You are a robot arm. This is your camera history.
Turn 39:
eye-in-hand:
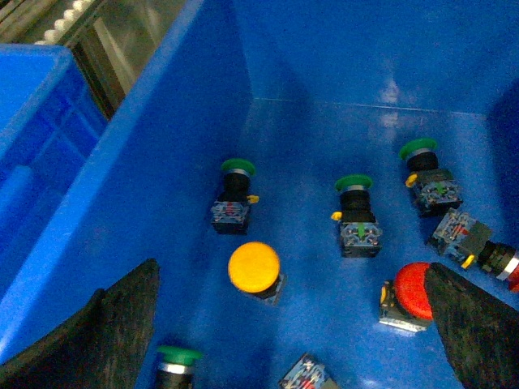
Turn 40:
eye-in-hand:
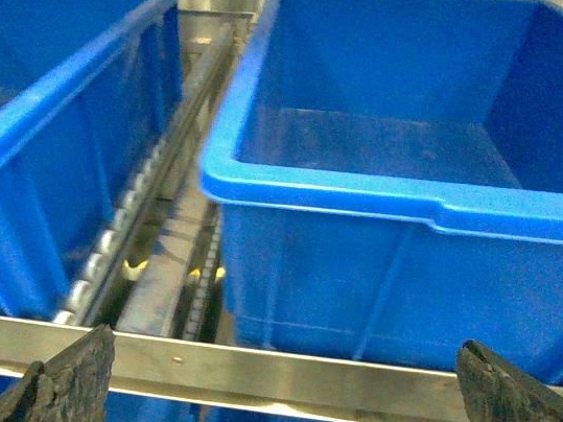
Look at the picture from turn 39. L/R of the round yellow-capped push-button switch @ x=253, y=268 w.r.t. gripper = left
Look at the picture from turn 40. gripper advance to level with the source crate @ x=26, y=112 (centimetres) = 19
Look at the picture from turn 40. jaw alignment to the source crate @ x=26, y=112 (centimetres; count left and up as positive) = 14, 2
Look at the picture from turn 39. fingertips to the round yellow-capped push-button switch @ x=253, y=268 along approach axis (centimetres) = 10
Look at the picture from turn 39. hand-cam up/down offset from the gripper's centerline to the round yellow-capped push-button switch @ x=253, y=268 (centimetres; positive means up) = -10
